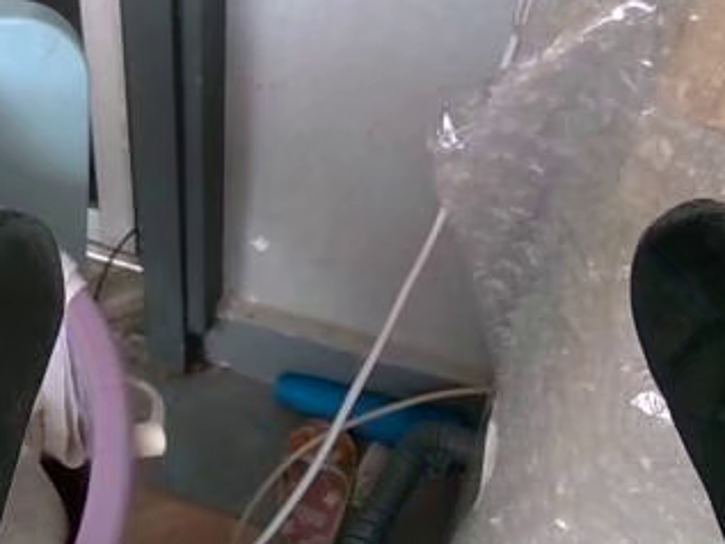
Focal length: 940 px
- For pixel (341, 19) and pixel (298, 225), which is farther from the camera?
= pixel (298, 225)
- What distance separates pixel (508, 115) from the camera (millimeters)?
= 205
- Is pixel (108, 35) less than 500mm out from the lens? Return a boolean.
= false
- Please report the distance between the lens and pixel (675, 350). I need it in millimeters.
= 97
